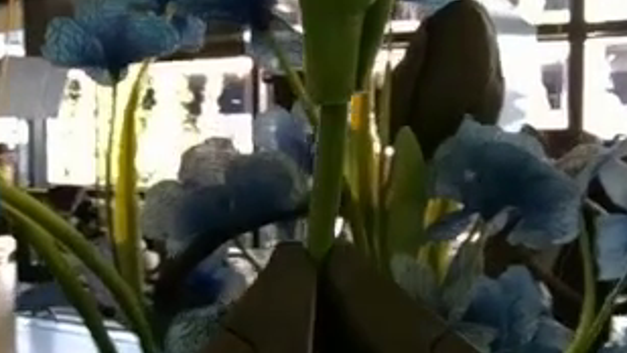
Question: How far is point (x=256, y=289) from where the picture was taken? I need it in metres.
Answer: 0.084 m

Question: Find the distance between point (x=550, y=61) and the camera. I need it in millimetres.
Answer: 3207 mm

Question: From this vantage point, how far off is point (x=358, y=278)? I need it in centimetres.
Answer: 9.0 cm

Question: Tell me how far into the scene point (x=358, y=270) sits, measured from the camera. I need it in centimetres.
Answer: 9.3 cm

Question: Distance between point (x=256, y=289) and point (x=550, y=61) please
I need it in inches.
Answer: 132.6 in

